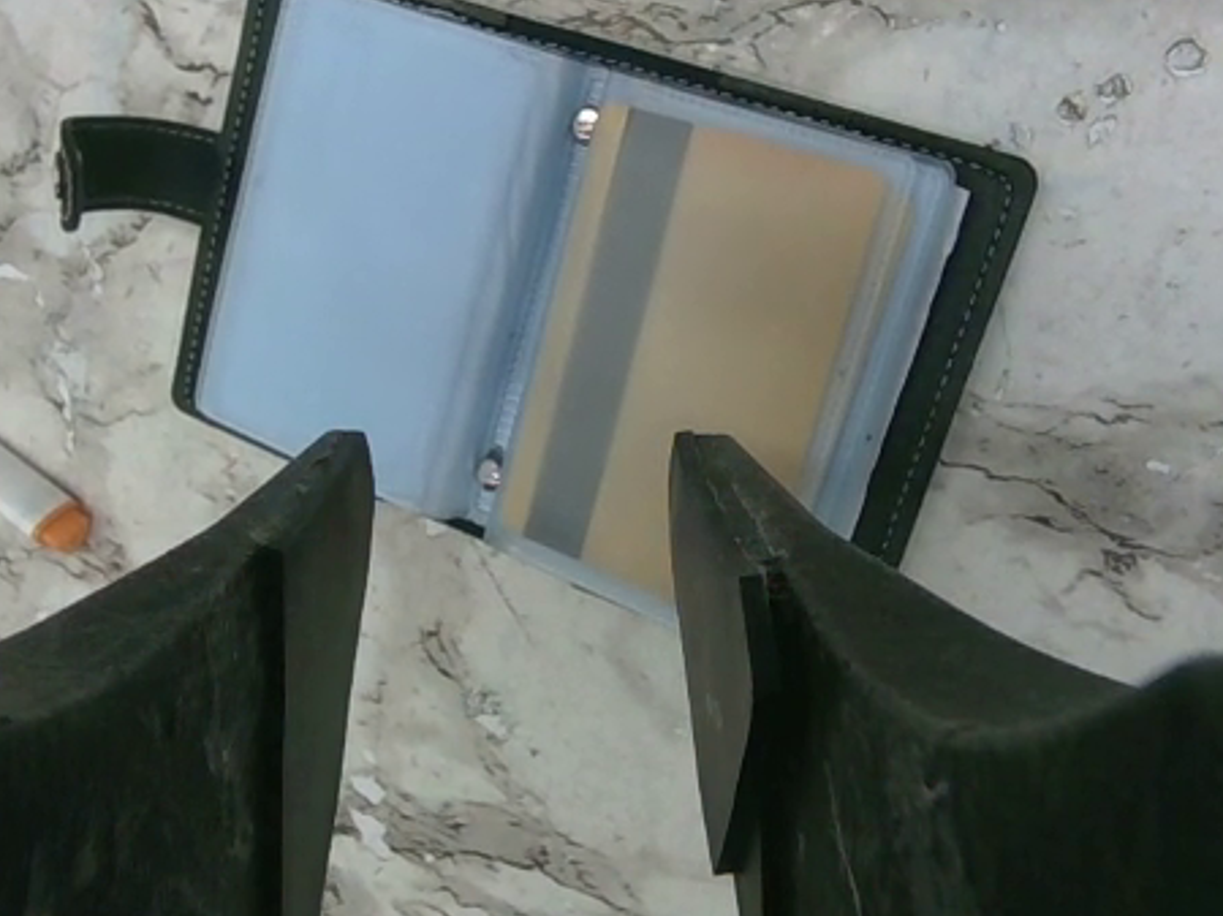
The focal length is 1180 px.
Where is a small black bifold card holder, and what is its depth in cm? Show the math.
Pixel: (572, 248)
Edge pixels: (61, 161), (949, 418)
Apparent span = √((949 − 61)² + (418 − 161)²) = 924 px
Physical span ≈ 17.7 cm
Depth = focal length × physical span ÷ apparent span = 1180 × 17.7 ÷ 924 = 22.6 cm
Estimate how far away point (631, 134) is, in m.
0.214
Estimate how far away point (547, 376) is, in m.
0.226
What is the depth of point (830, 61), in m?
0.211
